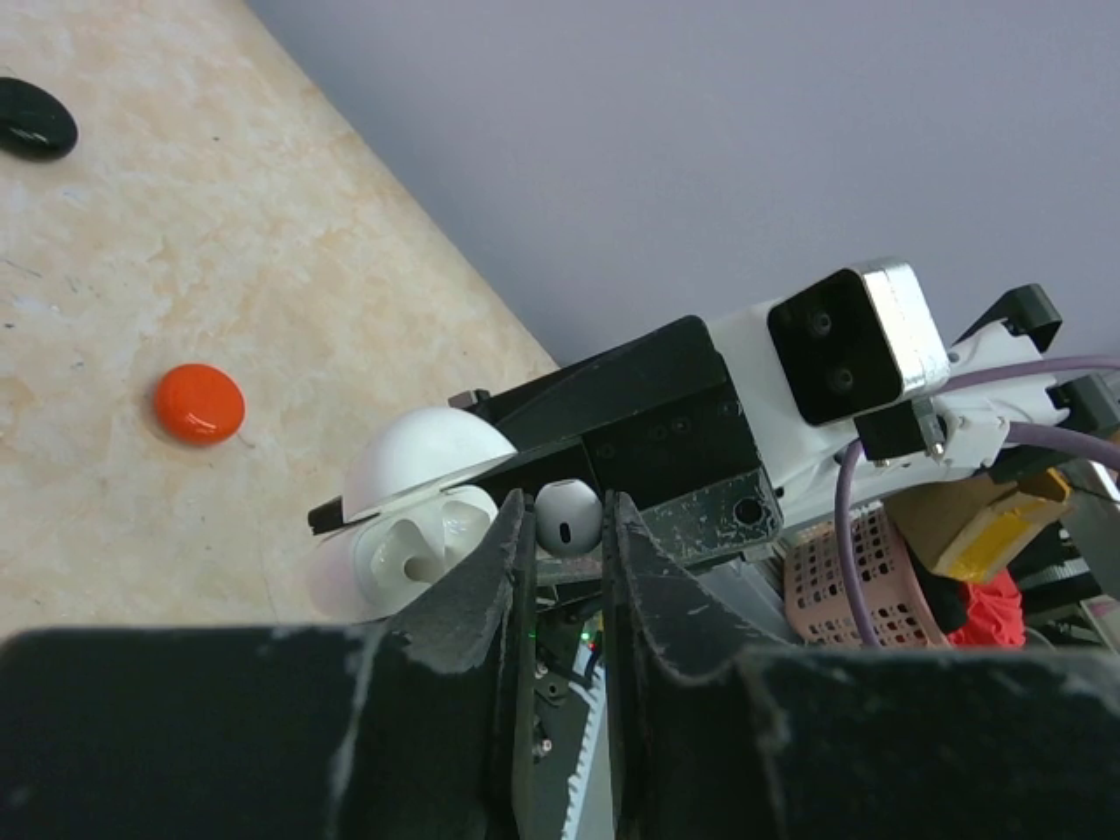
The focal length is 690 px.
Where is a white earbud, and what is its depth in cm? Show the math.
Position in the image: (569, 508)
Endpoints: (568, 480), (568, 555)
Size in the image = 555 - 480 = 75 px
Real size ~ 1.6 cm
Depth = focal length * real size / size in the image = 690 * 1.6 / 75 = 14.7 cm
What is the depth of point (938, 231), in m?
0.650
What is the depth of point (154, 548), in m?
0.352
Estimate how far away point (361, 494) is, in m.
0.133
